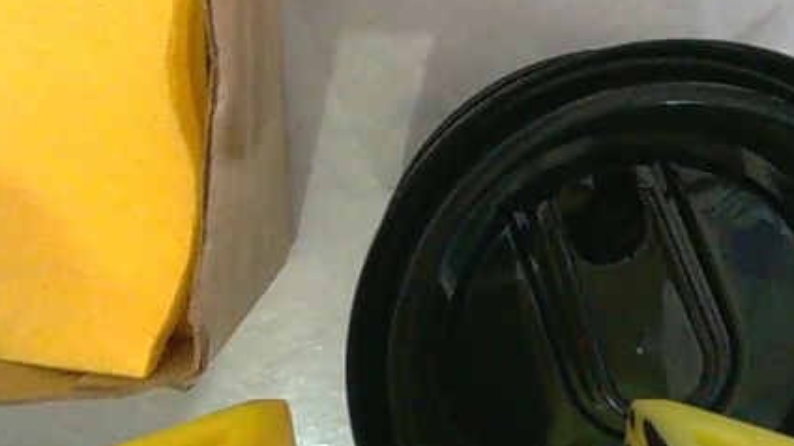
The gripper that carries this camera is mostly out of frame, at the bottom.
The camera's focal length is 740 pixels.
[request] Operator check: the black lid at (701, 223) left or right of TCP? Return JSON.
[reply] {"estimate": "right"}
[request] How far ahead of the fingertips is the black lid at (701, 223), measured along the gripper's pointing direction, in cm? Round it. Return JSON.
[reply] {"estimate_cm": 3}
